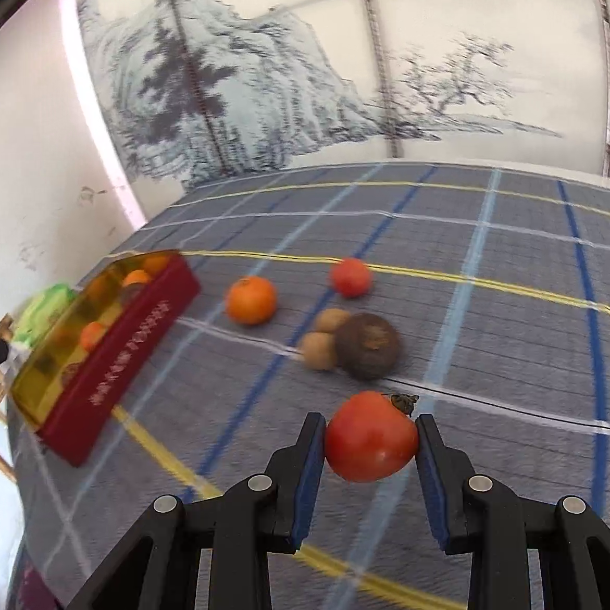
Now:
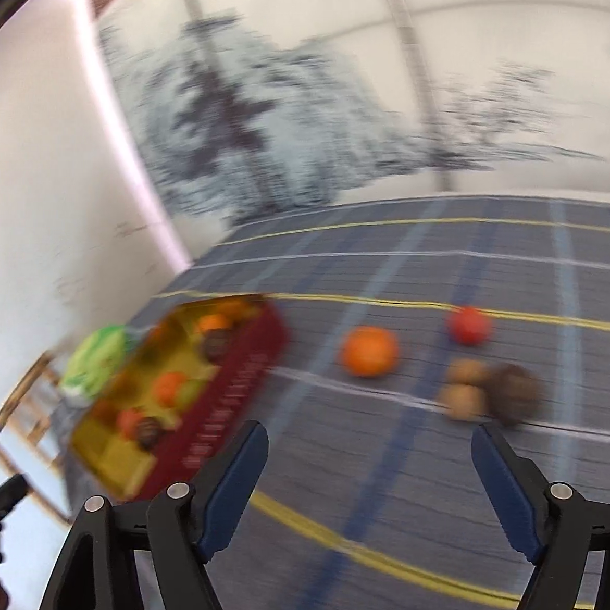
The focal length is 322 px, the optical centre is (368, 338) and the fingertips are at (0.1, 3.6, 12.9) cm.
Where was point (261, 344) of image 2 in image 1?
[169, 295]
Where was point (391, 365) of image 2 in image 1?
[265, 314]
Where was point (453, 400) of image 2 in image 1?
[307, 347]
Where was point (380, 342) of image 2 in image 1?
[256, 291]
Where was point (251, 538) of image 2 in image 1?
[127, 469]
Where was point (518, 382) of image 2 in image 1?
[372, 332]
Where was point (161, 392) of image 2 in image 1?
[84, 341]
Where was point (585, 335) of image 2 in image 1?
[482, 295]
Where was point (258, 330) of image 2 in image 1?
[168, 282]
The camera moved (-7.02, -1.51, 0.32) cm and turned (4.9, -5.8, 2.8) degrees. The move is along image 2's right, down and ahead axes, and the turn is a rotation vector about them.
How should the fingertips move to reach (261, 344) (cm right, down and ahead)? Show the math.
Same point in image 1: (169, 295)
Lens distortion: too large to triangulate
Depth ~ 27.8 cm
Right of the camera ~ -9.5 cm
Down from the camera ~ 0.5 cm
From the fingertips = (right, down, depth) - fingertips = (-9.5, 0.5, 27.8) - (0.1, 3.6, 12.9) = (-9.6, -3.1, 14.9) cm
If I closed now, would that point be between the fingertips? no
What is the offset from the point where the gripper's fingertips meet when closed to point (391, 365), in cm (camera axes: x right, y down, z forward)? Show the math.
Same point in image 1: (265, 314)
Lens distortion: small
Without the rotation = (265, 314) rotated by (-4.9, 5.8, -2.8) degrees = (300, 346)
Parallax in x = 300 - 391 = -91 px
Pixels from centre = 300 - 368 = -68 px
Depth = (focal length * move right - pixels from centre * move ahead) / parallax = (322 * (-7.02) - (-68) * 0.32) / (-91) = (-2260.44 - (-21.76)) / (-91) = -2238.68 / (-91) = 24.6 cm
Right of the camera = (x - centre x) * depth / focal length = (391 - 368) * 24.6 / 322 = 1.8 cm
Down from the camera = (y - centre y) * depth / focal length = (365 - 338) * 24.6 / 322 = 2.1 cm
From the fingertips = (right, down, depth) - fingertips = (1.8, 2.1, 24.6) - (0.1, 3.6, 12.9) = (1.7, -1.5, 11.7) cm
If I closed now, would that point be between the fingertips? no
